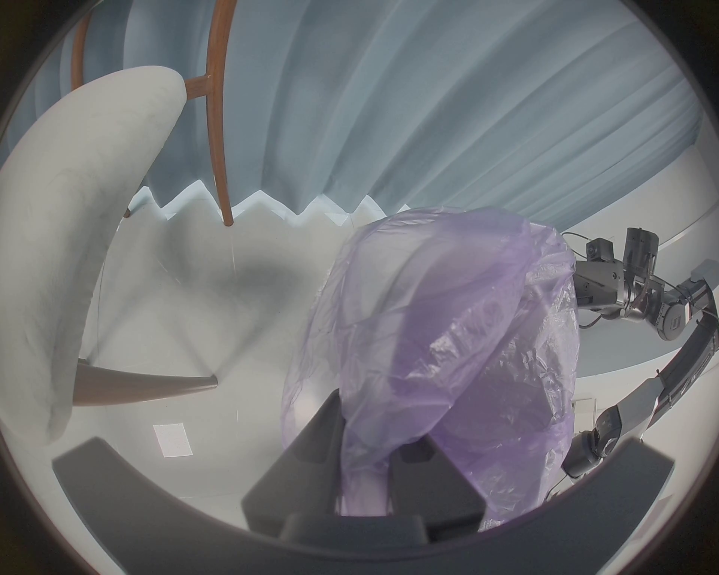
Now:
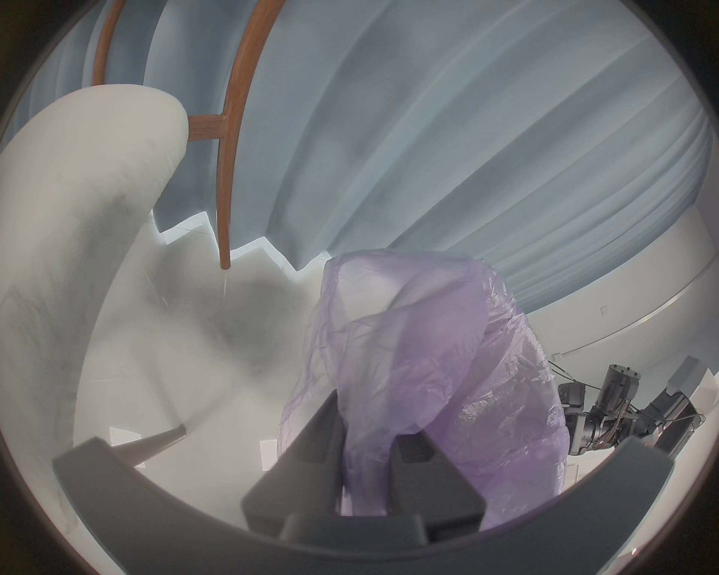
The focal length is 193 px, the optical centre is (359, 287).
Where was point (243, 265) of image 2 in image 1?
[245, 221]
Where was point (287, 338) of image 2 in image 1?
[298, 278]
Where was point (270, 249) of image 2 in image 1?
[268, 200]
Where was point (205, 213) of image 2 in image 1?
[199, 181]
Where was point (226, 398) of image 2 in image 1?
[250, 342]
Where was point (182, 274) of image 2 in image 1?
[190, 240]
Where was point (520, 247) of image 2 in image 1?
[516, 169]
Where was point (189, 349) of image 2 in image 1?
[209, 304]
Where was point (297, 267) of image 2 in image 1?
[296, 212]
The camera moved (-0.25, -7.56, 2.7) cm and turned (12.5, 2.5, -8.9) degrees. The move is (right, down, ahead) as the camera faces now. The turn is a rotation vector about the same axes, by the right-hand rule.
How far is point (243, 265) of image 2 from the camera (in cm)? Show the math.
Match in image 1: (245, 221)
Lens distortion: too large to triangulate
Depth ≈ 50.3 cm
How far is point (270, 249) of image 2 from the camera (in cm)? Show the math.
Match in image 1: (268, 200)
Lens distortion: too large to triangulate
Depth ≈ 57.1 cm
